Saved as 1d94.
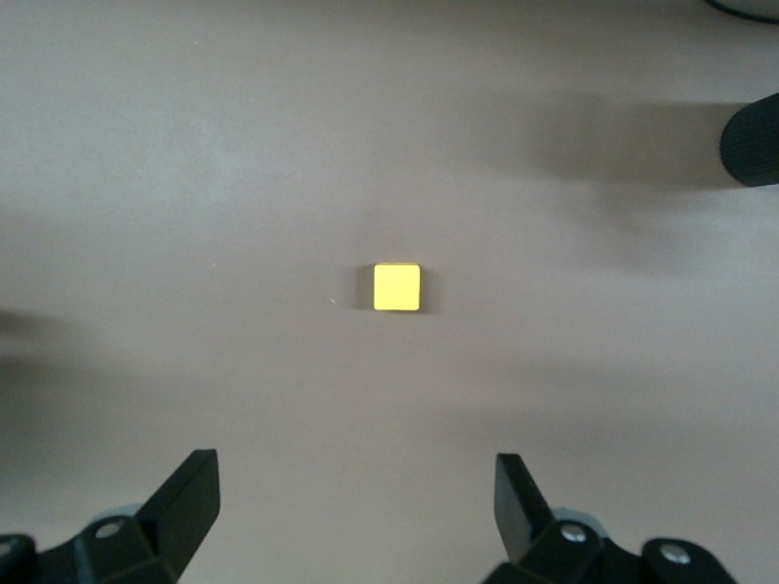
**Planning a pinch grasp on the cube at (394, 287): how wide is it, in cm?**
5.1 cm.

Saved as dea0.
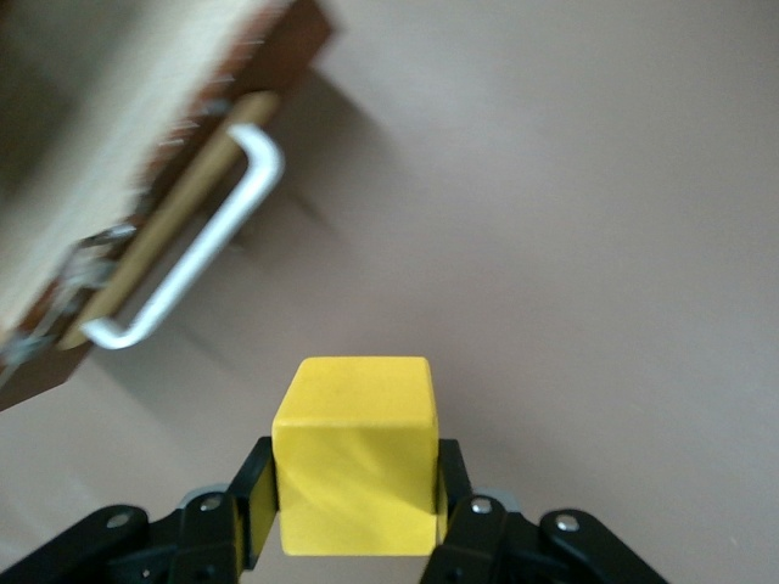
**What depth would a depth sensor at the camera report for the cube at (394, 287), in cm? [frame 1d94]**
51.7 cm.

